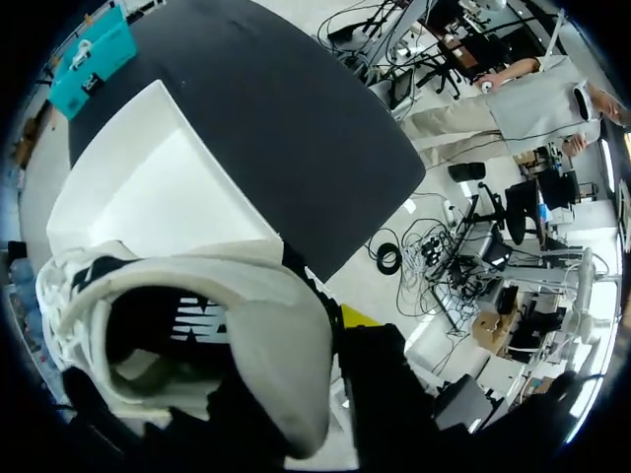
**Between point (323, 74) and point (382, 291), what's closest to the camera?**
point (323, 74)

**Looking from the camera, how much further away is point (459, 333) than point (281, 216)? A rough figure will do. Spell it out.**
one thousand one hundred sixty-six millimetres

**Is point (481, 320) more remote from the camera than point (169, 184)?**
yes

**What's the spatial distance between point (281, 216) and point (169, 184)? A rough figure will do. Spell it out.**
two hundred fourteen millimetres

